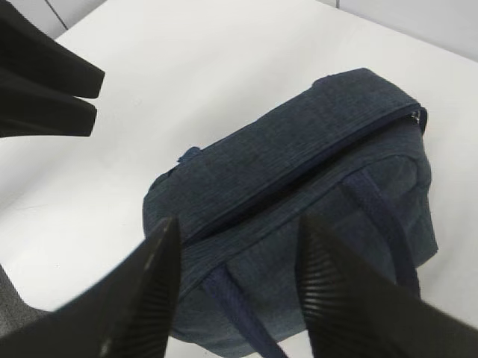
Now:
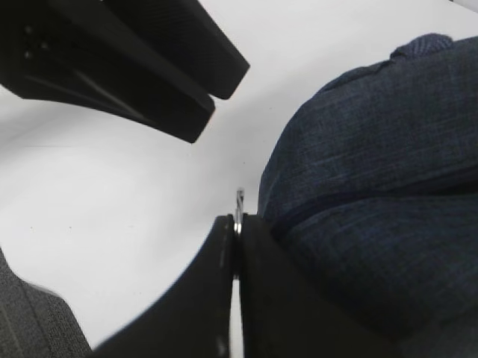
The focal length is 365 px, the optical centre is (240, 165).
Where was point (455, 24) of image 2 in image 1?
[335, 34]
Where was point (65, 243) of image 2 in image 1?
[47, 281]
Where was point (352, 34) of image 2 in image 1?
[251, 60]
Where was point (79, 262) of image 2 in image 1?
[58, 293]
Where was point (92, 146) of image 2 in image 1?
[57, 201]
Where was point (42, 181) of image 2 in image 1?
[25, 236]
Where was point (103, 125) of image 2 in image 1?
[63, 181]
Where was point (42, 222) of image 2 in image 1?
[30, 268]
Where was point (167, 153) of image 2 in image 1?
[111, 197]
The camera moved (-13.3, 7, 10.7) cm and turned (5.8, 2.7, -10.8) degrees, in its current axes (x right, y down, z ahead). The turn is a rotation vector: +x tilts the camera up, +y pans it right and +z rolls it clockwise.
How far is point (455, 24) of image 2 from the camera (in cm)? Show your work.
In image 1: (335, 34)
Lens distortion: small
With the camera's turn undone = (335, 34) rotated by (-5.8, -2.7, 10.8) degrees = (333, 93)
Parallax in x = 333 - 455 = -122 px
Pixels from centre = 333 - 240 = 93 px
Depth = (focal length × move right - pixels from centre × move ahead) / parallax = (365 × (-13.3) - 93 × 10.7) / (-122) = (-4854.5 - 995.1) / (-122) = -5849.6 / (-122) = 47.9 cm
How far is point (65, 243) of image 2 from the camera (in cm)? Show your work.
In image 1: (47, 281)
Lens distortion: small
With the camera's turn undone = (47, 281) rotated by (-5.8, -2.7, 10.8) degrees = (-6, 284)
Parallax in x = -6 - 65 = -71 px
Pixels from centre = -6 - 240 = -246 px
Depth = (focal length × move right - pixels from centre × move ahead) / parallax = (365 × (-13.3) - (-246) × 10.7) / (-71) = (-4854.5 - (-2632.2)) / (-71) = -2222.3 / (-71) = 31.3 cm
